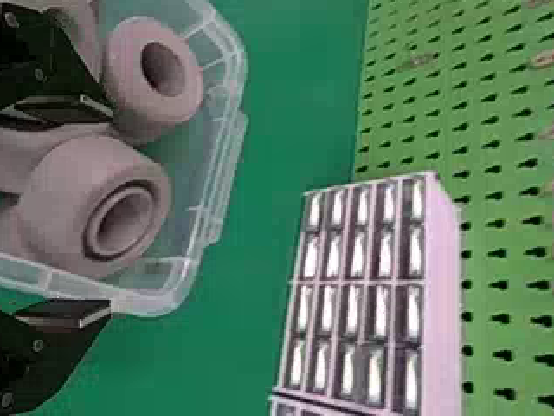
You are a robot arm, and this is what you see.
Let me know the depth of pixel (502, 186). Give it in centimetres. 61.4
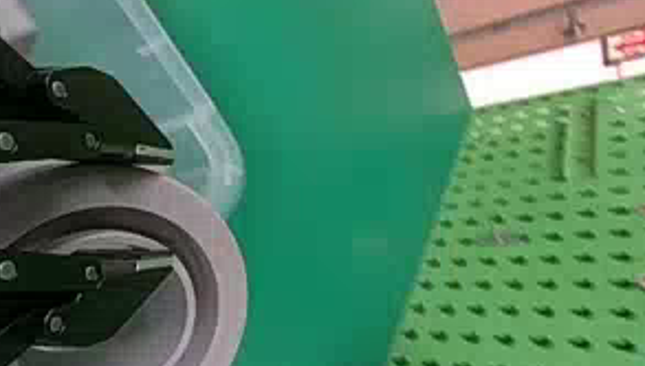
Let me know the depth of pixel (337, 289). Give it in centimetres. 63.7
